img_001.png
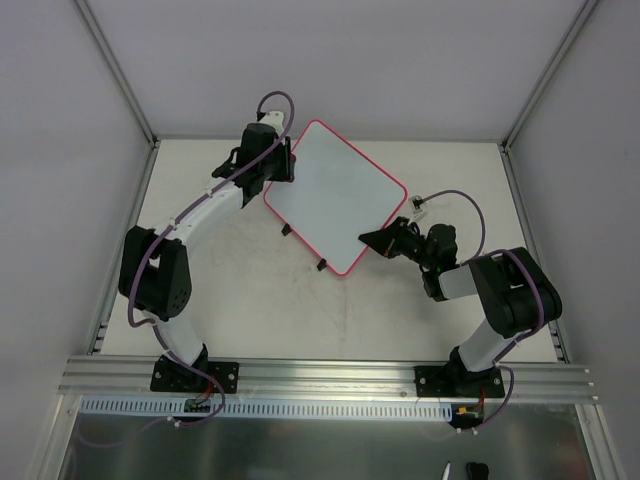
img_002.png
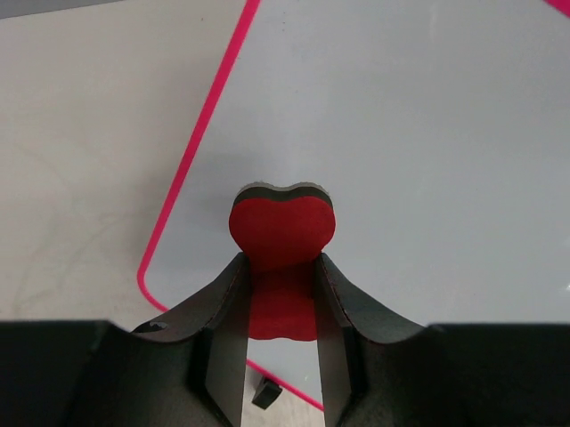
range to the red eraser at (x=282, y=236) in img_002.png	13.2 centimeters
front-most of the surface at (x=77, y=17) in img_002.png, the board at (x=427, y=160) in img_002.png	the board at (x=427, y=160) in img_002.png
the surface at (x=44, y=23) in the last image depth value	29.1 centimeters
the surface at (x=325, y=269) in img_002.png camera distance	11.8 centimeters
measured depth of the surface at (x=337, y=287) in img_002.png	10.1 centimeters
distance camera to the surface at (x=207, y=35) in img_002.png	30.7 centimeters
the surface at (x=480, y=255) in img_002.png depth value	19.4 centimeters
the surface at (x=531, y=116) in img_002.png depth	16.1 centimeters
